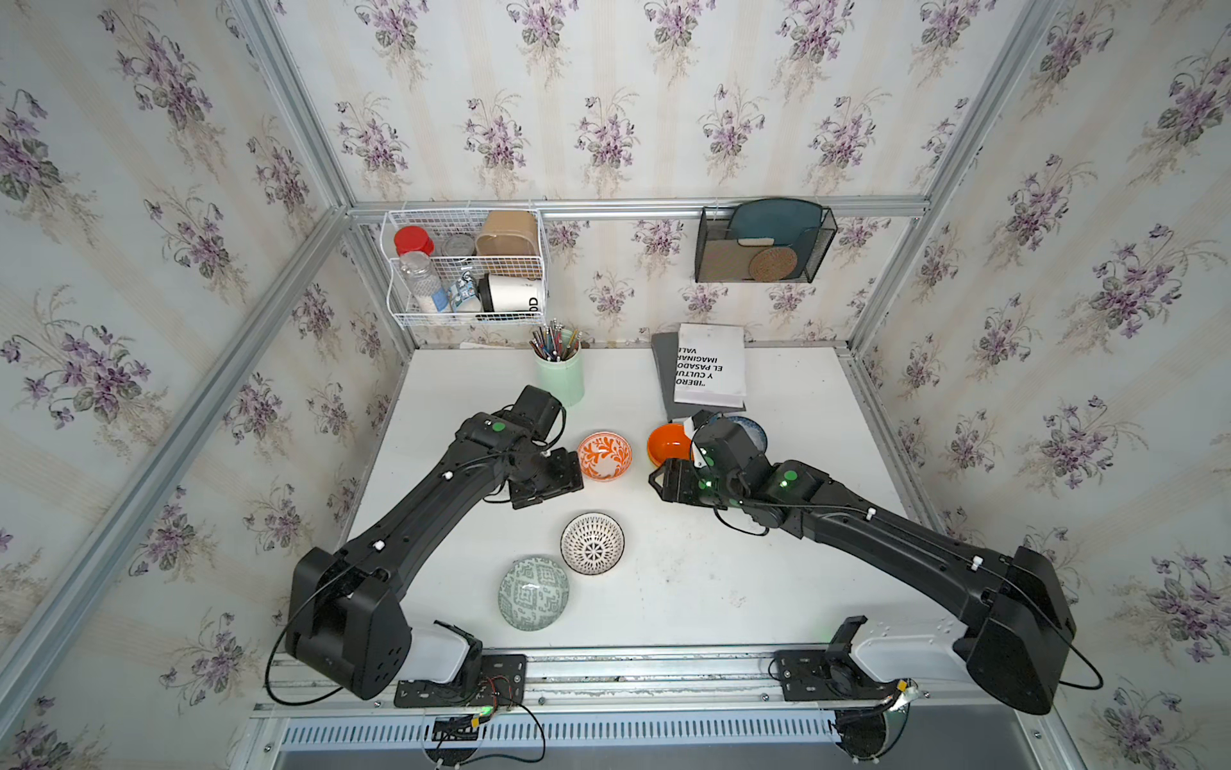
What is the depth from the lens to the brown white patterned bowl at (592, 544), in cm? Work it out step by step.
Actual size ≈ 11.4 cm
Edge pixels: (570, 566), (615, 521)
Size in the image = √((615 - 570)² + (566 - 521)²) = 64 px
Focal length ≈ 470 px
Depth = focal length · actual size / size in the image = 470 · 11.4 / 64 = 83.7 cm
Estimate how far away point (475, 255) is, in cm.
94.5
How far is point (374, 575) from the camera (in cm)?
41.6
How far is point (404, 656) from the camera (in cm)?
45.9
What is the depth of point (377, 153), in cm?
89.7
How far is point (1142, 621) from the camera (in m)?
0.608
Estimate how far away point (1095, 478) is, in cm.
67.2
